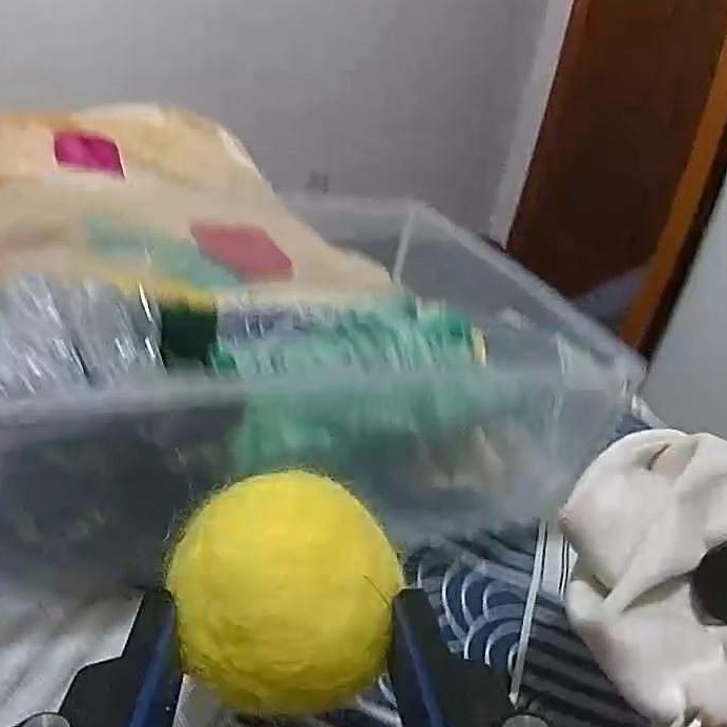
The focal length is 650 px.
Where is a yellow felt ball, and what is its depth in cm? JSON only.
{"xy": [285, 576], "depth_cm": 11.0}
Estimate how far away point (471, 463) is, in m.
0.199
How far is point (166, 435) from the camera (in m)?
0.147
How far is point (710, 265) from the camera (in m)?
1.099
